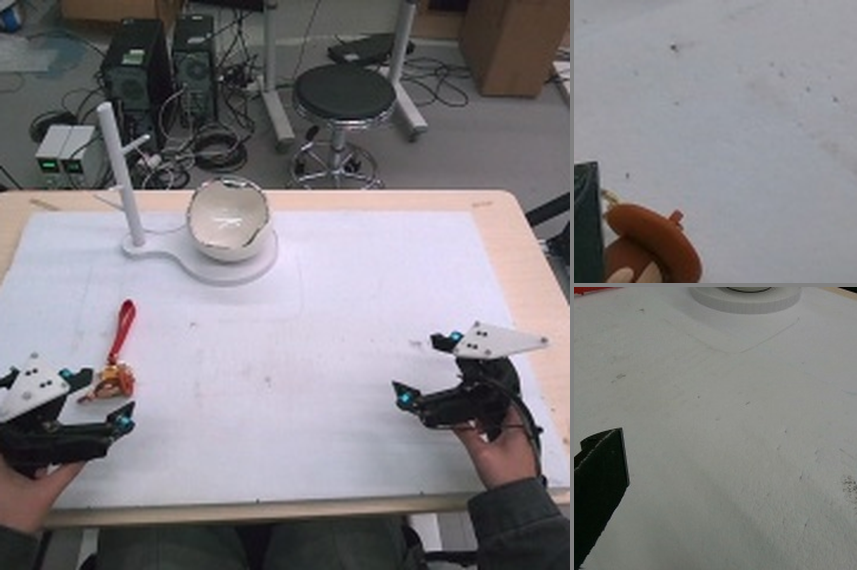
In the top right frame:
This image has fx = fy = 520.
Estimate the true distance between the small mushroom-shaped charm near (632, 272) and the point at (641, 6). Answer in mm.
around 194 millimetres

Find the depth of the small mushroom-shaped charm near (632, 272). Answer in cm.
around 15.0 centimetres

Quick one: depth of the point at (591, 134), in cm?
around 23.3 centimetres

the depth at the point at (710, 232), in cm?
around 19.6 centimetres

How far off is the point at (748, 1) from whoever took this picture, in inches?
around 12.1 inches

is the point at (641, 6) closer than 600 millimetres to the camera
yes

